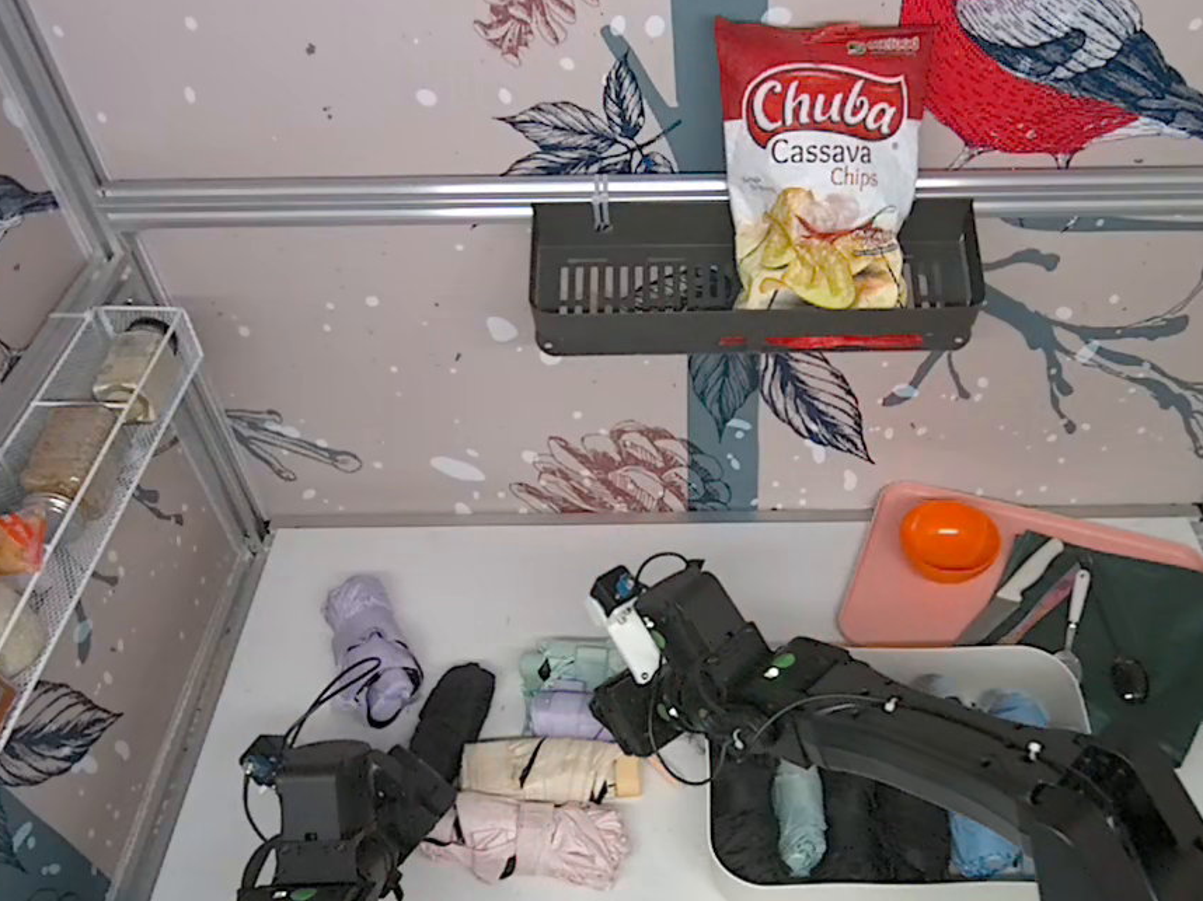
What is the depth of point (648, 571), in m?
0.796
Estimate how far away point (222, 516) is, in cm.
123.1
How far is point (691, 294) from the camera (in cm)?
106.9
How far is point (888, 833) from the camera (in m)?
0.910
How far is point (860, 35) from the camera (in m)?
0.835
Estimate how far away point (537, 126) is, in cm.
93.5
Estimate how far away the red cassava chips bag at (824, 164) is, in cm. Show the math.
Edges: (824, 17), (824, 310)
Physical span ≈ 23.4 cm
Apparent span = 310 - 17 = 293 px
Focal length ≈ 1020 px
Distance from the camera = focal length * physical span / apparent span = 1020 * 23.4 / 293 = 81.5 cm
